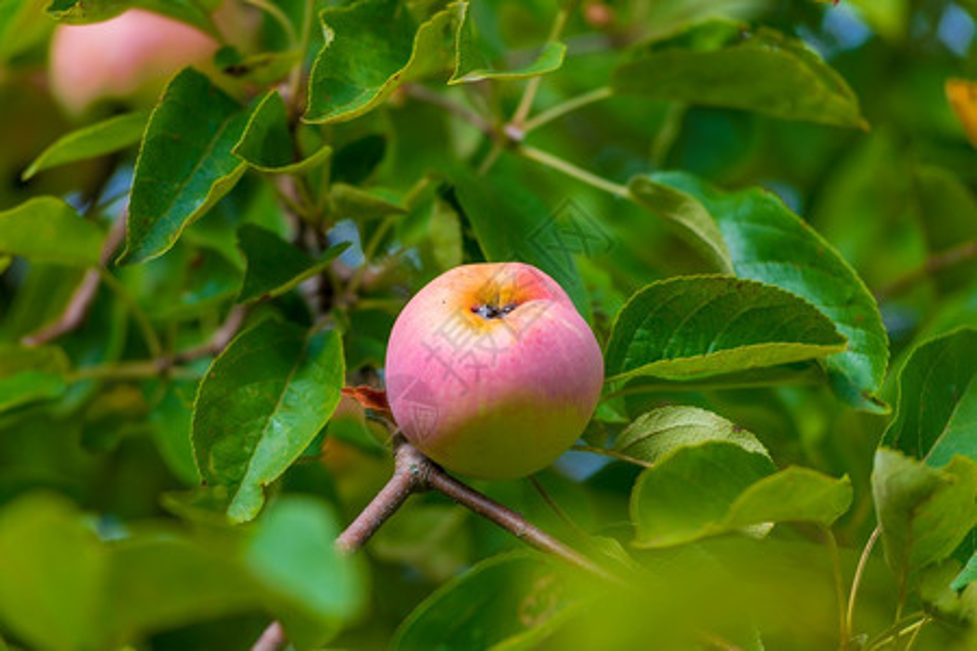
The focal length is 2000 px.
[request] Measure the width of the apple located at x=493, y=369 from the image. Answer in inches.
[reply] 2.4 in
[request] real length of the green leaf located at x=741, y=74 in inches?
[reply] 3.2 in
